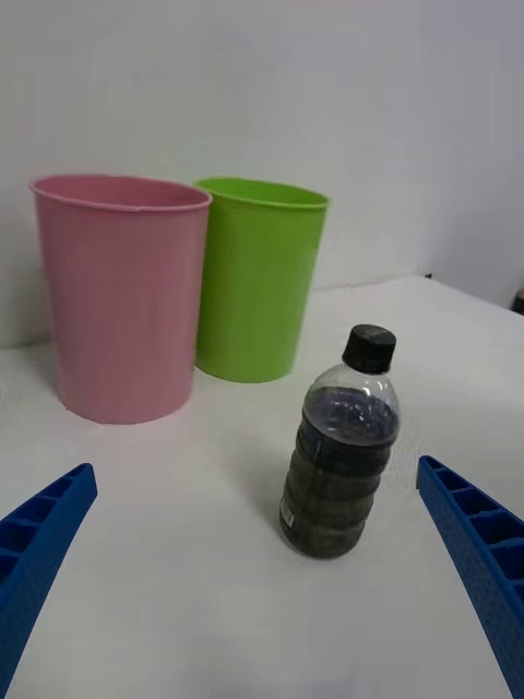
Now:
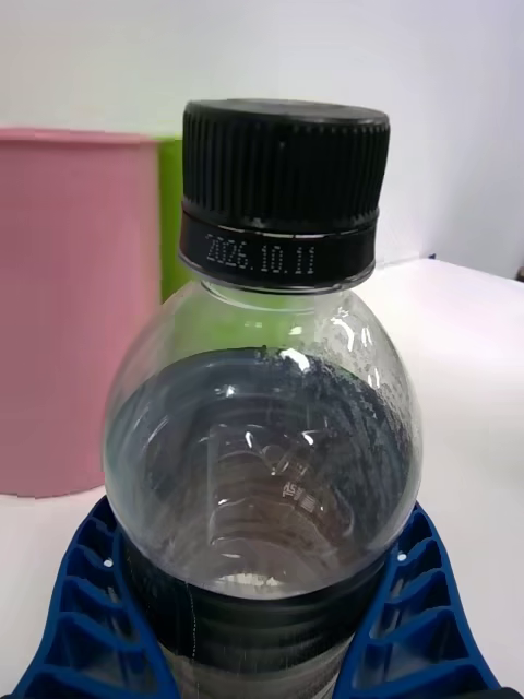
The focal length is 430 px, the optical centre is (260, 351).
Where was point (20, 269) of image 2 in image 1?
[124, 277]
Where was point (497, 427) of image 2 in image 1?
[432, 413]
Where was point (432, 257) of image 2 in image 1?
[429, 276]
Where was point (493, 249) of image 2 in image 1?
[489, 272]
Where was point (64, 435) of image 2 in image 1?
[132, 381]
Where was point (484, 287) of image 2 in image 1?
[463, 307]
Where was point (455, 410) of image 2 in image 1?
[405, 398]
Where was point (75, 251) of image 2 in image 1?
[156, 269]
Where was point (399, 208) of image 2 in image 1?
[399, 232]
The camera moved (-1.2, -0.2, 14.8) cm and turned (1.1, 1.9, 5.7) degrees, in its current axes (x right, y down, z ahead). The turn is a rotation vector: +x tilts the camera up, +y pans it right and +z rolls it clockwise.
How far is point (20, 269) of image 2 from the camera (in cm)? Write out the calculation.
Same point in image 1: (124, 277)
Lens distortion: small
With the camera's turn undone = (124, 277) rotated by (-1.1, -1.9, -5.7) degrees = (102, 299)
Shift in x = 102 - 20 = 82 px
Pixels from centre = 102 - 260 = -158 px
Depth = (focal length * move right - pixels from centre * move ahead) / shift = (430 * (-1.2) - (-158) * 14.8) / 82 = (-516 - (-2338.4)) / 82 = 1822.4 / 82 = 22.2 cm
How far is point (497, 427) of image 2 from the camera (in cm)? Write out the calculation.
Same point in image 1: (432, 413)
Lens distortion: small
With the camera's turn undone = (432, 413) rotated by (-1.1, -1.9, -5.7) degrees = (422, 404)
Shift in x = 422 - 497 = -75 px
Pixels from centre = 422 - 260 = 162 px
Depth = (focal length * move right - pixels from centre * move ahead) / shift = (430 * (-1.2) - 162 * 14.8) / (-75) = (-516 - 2397.6) / (-75) = -2913.6 / (-75) = 38.8 cm
